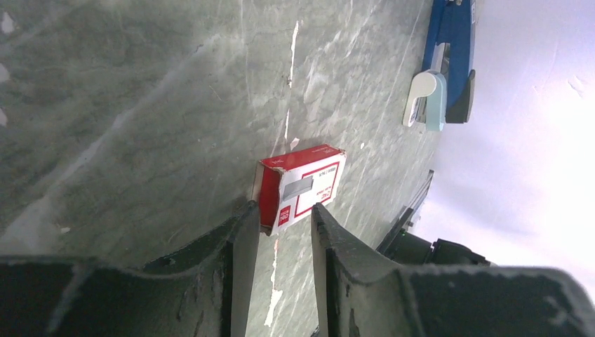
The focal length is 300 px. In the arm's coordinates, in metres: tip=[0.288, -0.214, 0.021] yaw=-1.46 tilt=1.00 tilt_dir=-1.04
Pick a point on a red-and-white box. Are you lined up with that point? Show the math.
Red-and-white box: pixel (298, 175)
Where the gripper would land if lowered straight down: (276, 202)
Offset right in the picture ≈ 0.017 m
Offset up in the picture ≈ 0.007 m
Picture right, in the arm's axes = (cos(yaw), sin(yaw)) = (cos(-1.46), sin(-1.46)) = (0.111, -0.994)
Picture up, in the arm's axes = (-sin(yaw), cos(yaw)) = (0.994, 0.111)
Move = offset right × picture right + offset up × picture up = 0.017 × (0.111, -0.994) + 0.007 × (0.994, 0.111) = (0.009, -0.016) m
Target = tip + move = (0.288, -0.214) + (0.009, -0.016) = (0.297, -0.230) m
Length of the move = √(0.009² + (-0.016)²) = 0.018 m
Lined up (within 0.02 m)? 0.018 < 0.02, so yes
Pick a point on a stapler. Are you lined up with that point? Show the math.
Stapler: pixel (447, 63)
Where the gripper would land if lowered straight down: (276, 202)
Offset right in the picture ≈ 0.292 m
Offset up in the picture ≈ 0.022 m
Picture right, in the arm's axes = (cos(yaw), sin(yaw)) = (cos(-1.46), sin(-1.46)) = (0.111, -0.994)
Picture up, in the arm's axes = (-sin(yaw), cos(yaw)) = (0.994, 0.111)
Move = offset right × picture right + offset up × picture up = 0.292 × (0.111, -0.994) + 0.022 × (0.994, 0.111) = (0.054, -0.288) m
Target = tip + move = (0.288, -0.214) + (0.054, -0.288) = (0.342, -0.502) m
Length of the move = √(0.054² + (-0.288)²) = 0.293 m
Lined up (within 0.02 m)? 0.293 ≥ 0.02, so no
